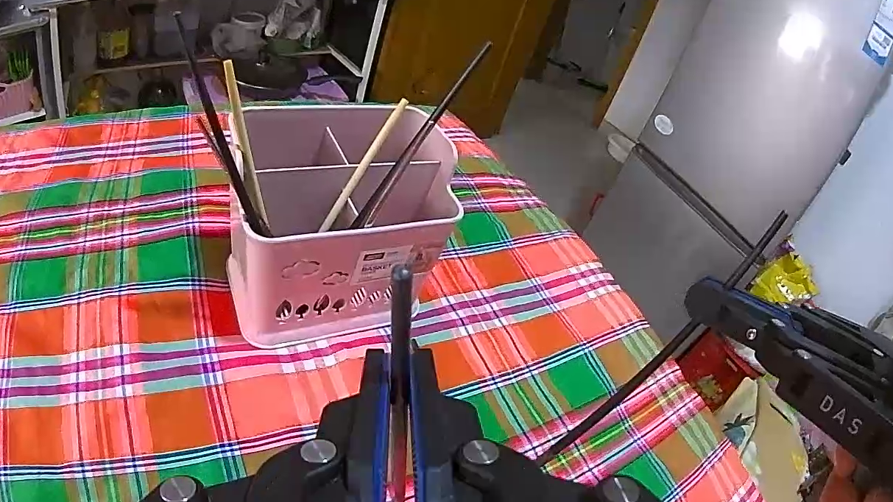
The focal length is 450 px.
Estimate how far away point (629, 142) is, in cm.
263.0
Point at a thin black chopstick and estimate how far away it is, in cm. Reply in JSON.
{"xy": [221, 146], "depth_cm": 21.2}
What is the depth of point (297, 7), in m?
1.426
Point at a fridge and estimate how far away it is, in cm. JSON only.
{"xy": [732, 107], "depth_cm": 83.5}
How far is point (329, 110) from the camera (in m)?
0.307
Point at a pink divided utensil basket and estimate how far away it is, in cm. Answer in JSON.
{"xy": [298, 283], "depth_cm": 28.1}
